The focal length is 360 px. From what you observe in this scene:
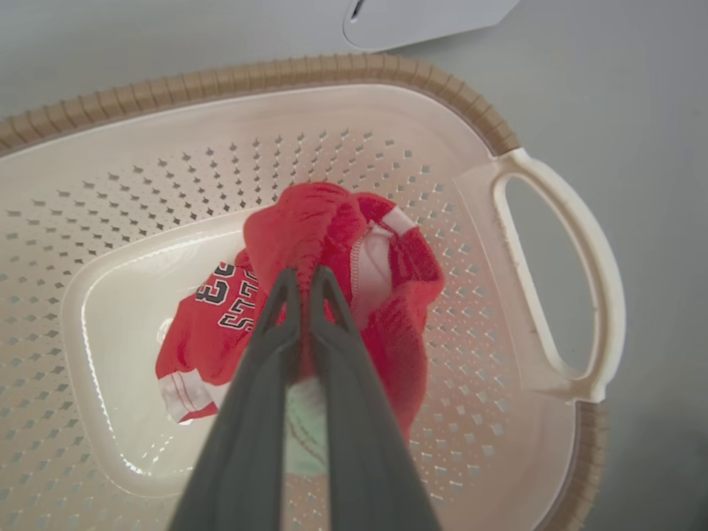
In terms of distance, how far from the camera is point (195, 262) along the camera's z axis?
27.9 cm

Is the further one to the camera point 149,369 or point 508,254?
point 149,369

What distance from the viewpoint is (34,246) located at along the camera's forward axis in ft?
0.62

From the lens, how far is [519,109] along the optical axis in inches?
14.08

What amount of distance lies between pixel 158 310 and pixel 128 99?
0.18m

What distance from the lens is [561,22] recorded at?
0.38 metres

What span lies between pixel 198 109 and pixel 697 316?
48.7 cm

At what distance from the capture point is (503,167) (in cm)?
18.5

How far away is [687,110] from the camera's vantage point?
1.311 ft

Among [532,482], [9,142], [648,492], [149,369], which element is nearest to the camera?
[9,142]

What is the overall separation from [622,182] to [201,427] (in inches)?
17.61

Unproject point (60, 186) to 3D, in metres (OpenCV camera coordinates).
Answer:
(-0.148, -0.040, 0.167)

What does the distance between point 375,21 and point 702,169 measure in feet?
1.26

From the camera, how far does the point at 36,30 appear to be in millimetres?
150

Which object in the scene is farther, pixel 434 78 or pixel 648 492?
pixel 648 492

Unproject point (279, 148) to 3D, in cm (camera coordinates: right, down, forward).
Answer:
(-4.3, -6.7, 20.4)

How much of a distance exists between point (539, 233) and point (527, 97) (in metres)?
0.13

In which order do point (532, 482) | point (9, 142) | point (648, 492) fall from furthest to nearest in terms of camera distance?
point (648, 492), point (532, 482), point (9, 142)

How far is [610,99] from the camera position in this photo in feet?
1.25

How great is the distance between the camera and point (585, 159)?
0.37 m

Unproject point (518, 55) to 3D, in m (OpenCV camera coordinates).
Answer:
(0.158, -0.204, 0.361)

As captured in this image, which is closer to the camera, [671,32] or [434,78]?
[434,78]

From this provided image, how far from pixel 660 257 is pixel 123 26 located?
482mm
